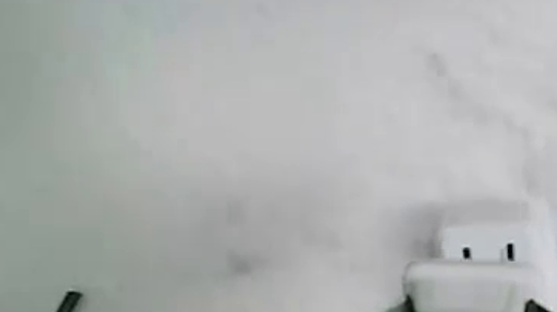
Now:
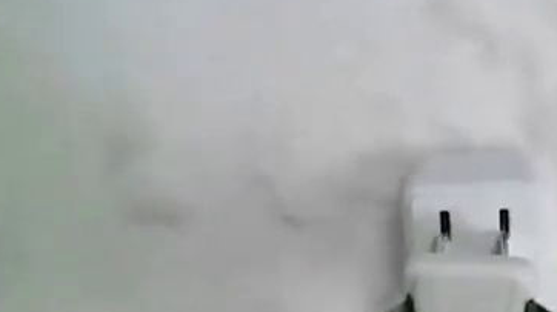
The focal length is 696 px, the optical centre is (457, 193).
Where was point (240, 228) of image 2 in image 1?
[312, 273]
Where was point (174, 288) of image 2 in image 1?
out of view
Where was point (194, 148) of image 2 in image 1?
[277, 213]
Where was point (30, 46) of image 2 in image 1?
[160, 147]
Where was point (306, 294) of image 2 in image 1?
out of view
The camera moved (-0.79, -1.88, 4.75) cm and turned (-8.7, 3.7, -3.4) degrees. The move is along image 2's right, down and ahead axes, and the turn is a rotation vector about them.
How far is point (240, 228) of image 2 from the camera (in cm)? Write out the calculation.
Match in image 1: (312, 273)
Lens distortion: small
With the camera's turn undone = (312, 273) rotated by (8.7, -3.7, 3.4) degrees = (264, 157)
Shift in y = 157 - 228 = -71 px
Pixels from centre = 157 - 193 = -36 px
Depth = (focal length · move down - pixels from centre · move ahead) / shift = (696 · (-1.88) - (-36) · 4.75) / (-71) = (-1308.48 - (-171)) / (-71) = -1137.48 / (-71) = 16.0 cm
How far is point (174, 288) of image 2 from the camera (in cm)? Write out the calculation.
Match in image 1: out of view, so can't triangulate
Depth ≈ 16.9 cm
